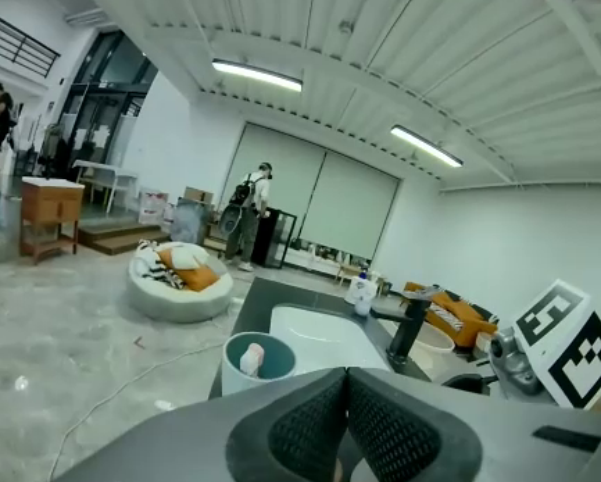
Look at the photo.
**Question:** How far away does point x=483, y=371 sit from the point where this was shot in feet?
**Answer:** roughly 0.4 ft

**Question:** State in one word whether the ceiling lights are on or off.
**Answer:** On

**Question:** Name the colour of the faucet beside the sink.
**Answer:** Black

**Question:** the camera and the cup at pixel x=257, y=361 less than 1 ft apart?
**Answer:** yes

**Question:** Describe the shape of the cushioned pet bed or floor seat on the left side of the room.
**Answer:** It is round with a raised, padded rim.

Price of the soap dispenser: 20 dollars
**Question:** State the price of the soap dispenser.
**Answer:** 20 dollars

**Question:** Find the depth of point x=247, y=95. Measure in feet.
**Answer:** roughly 12.2 ft

